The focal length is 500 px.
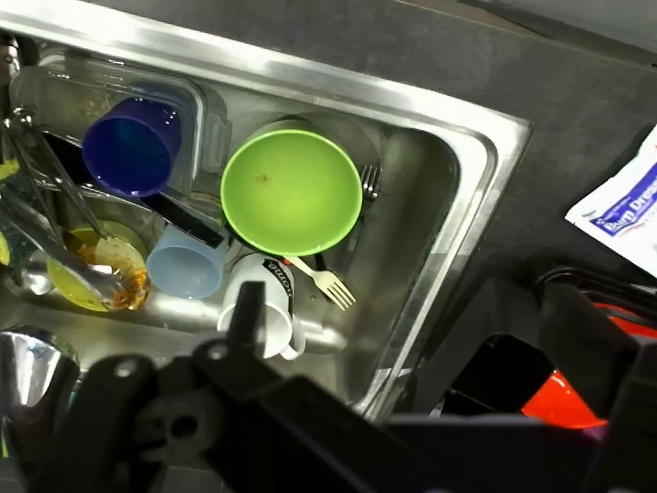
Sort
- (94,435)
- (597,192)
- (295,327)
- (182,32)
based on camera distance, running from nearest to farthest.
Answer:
(94,435) → (182,32) → (597,192) → (295,327)

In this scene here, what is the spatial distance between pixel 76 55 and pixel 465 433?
1.723 ft

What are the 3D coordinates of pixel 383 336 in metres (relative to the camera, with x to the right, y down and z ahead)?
(0.063, 0.103, 0.576)

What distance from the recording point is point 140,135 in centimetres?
47.3

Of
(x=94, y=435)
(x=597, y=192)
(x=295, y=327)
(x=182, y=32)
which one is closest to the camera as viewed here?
(x=94, y=435)

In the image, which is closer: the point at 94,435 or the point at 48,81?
the point at 94,435

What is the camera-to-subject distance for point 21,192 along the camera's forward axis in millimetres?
522

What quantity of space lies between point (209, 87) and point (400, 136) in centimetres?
21.0

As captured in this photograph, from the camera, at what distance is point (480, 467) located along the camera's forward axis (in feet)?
0.276

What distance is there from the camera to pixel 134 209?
0.586 metres

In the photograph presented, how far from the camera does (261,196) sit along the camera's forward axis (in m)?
0.547

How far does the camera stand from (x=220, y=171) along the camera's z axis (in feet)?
1.849

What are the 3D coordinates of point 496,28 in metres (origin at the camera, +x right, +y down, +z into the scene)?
(0.129, -0.168, 0.390)

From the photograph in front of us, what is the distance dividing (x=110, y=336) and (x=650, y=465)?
0.651m

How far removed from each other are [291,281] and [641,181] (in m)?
0.386

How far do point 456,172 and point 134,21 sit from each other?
0.961 ft

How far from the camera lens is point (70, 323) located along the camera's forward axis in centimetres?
62.8

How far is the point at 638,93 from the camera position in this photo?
422 mm

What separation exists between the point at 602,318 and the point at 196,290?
1.720ft

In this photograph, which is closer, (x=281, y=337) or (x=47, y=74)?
(x=47, y=74)

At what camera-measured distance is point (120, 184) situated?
18.53 inches

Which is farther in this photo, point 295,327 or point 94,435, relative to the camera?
point 295,327

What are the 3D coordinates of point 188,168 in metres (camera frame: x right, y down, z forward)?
(-0.150, -0.084, 0.534)
